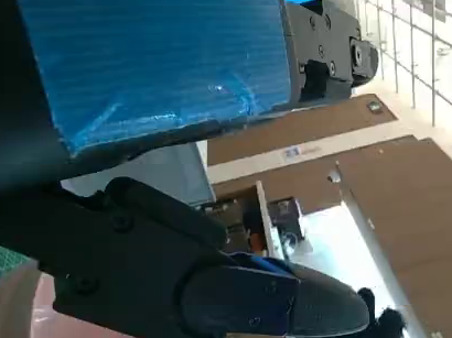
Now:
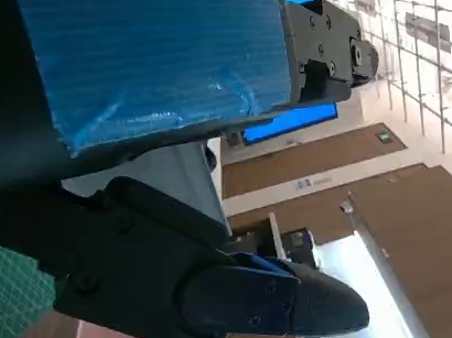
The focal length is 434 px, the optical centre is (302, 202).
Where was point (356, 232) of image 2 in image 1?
[343, 203]
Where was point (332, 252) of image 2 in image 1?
[318, 222]
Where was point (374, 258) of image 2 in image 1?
[360, 228]
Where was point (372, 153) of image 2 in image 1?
[361, 124]
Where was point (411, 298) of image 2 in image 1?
[395, 270]
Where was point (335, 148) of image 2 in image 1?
[325, 117]
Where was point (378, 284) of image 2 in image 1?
[363, 255]
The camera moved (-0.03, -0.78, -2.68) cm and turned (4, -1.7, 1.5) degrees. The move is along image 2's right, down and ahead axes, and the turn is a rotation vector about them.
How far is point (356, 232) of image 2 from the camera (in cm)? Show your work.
Match in image 1: (343, 203)
Lens distortion: small
Corrected for the turn = (343, 203) rotated by (-4, 1.7, -1.5) degrees = (357, 232)
Disparity in x = 357 - 356 = 1 px, too small to triangulate
Depth: about 361.7 cm
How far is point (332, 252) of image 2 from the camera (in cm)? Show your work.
Match in image 1: (318, 222)
Lens distortion: small
Corrected for the turn = (318, 222) rotated by (-4, 1.7, -1.5) degrees = (332, 252)
Disparity in x = 332 - 332 = 0 px, too small to triangulate
Depth: about 351.8 cm
